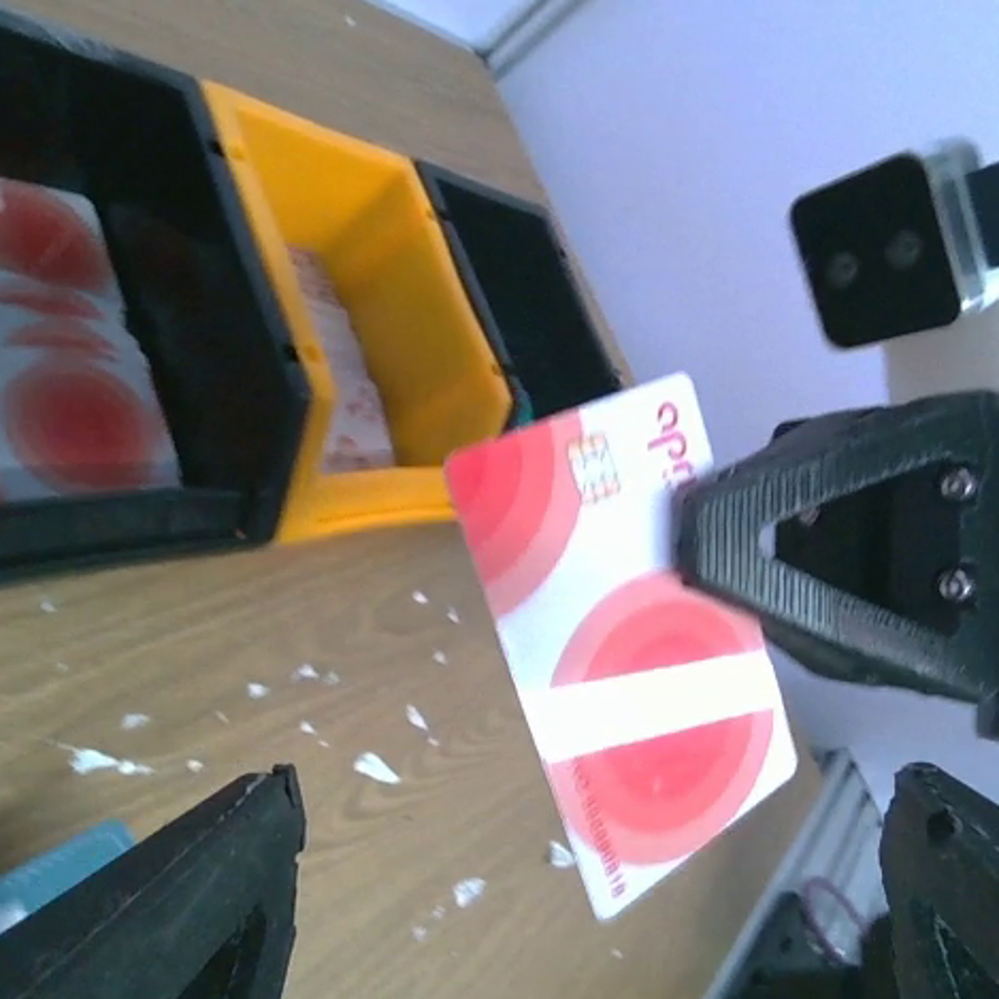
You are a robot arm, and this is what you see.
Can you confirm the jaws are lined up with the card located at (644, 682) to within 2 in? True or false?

True.

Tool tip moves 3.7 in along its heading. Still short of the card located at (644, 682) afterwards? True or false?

False.

